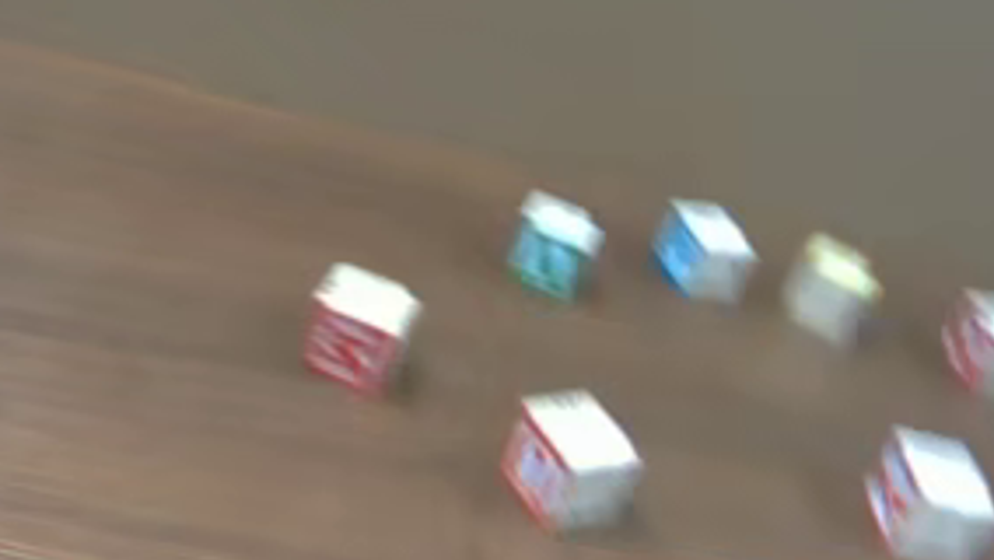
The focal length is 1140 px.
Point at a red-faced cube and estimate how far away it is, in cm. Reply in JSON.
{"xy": [365, 309], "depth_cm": 41.2}
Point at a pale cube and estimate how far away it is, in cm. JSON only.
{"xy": [936, 509], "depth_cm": 41.3}
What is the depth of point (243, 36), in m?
0.596
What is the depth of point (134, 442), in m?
0.365
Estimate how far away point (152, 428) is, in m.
0.373
